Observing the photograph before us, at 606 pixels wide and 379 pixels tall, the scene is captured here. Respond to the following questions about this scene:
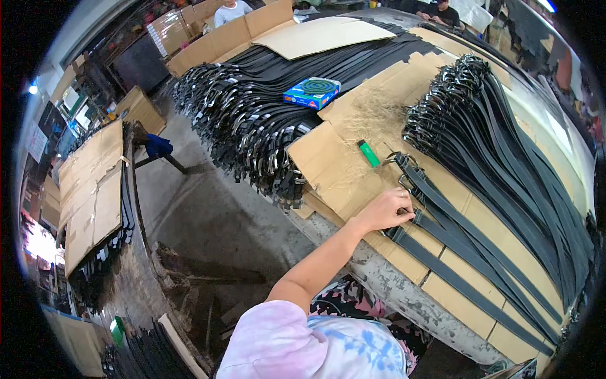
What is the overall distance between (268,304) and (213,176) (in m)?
1.610

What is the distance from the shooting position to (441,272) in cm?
34.5

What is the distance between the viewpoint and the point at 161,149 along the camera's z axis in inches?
47.97

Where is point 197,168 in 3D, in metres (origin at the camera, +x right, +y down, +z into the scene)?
(-1.159, -0.181, 1.677)

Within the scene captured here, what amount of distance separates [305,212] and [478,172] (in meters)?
0.503

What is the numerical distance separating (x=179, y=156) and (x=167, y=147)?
0.589 m

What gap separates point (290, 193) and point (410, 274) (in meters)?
0.342

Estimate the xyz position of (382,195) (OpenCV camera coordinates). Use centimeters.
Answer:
(14.6, 1.8, 39.4)

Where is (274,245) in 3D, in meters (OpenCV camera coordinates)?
(-0.265, 0.395, 1.245)

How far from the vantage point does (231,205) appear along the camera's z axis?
142.2 cm

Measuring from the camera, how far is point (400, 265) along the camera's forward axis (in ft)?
1.235

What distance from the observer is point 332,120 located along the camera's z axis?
500 millimetres

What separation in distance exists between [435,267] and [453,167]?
27.7cm

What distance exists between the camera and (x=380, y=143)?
0.498 meters

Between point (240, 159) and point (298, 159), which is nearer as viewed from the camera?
point (298, 159)

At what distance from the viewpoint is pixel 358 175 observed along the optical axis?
1.527 feet

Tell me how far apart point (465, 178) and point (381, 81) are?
16.62 inches

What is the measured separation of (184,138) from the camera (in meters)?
2.021

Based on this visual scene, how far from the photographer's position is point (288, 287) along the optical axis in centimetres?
34.4

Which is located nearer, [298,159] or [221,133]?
[298,159]
